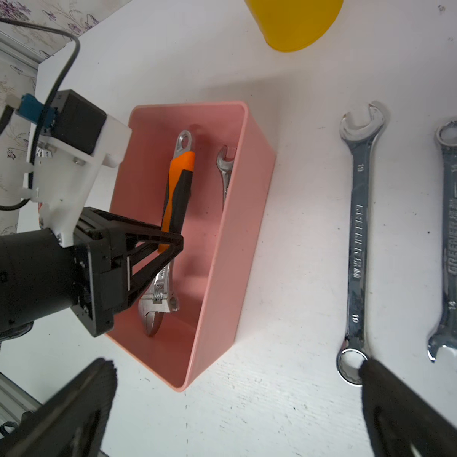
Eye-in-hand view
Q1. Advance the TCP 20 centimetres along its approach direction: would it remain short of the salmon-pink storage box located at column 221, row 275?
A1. no

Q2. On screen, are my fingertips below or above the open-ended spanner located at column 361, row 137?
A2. below

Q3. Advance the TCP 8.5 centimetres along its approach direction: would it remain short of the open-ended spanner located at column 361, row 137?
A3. yes

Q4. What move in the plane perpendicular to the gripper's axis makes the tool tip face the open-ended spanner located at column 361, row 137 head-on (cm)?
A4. right 12 centimetres, up 5 centimetres

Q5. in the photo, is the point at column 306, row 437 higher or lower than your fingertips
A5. lower

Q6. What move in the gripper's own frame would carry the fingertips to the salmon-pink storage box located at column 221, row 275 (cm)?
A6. left 1 centimetre, down 5 centimetres, forward 12 centimetres

